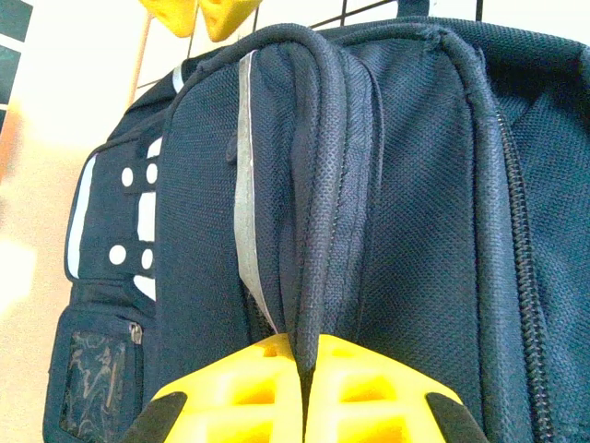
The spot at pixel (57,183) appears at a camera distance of 17 inches.
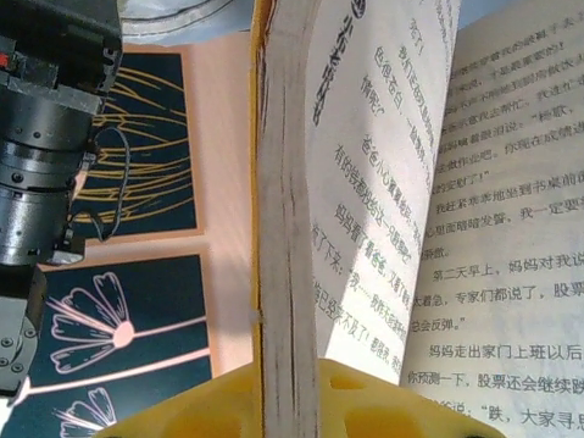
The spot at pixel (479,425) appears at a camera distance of 3 inches.
